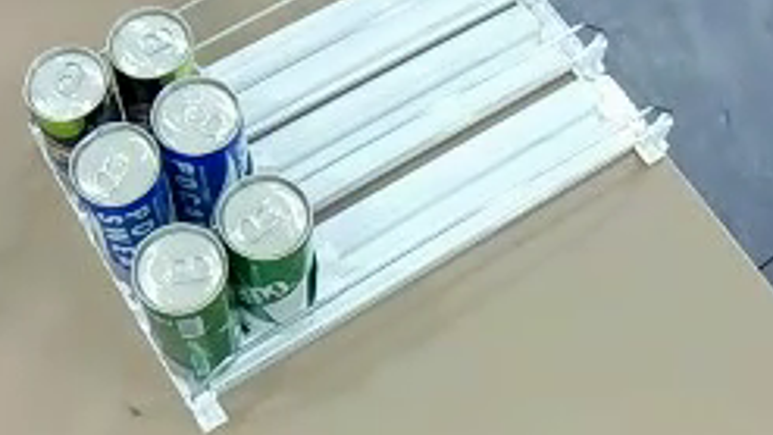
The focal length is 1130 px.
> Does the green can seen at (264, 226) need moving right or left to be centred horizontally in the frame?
right
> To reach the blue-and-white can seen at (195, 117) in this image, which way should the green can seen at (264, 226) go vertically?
up
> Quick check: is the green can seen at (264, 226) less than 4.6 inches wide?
yes
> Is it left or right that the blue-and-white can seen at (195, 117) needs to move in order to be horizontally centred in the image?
right
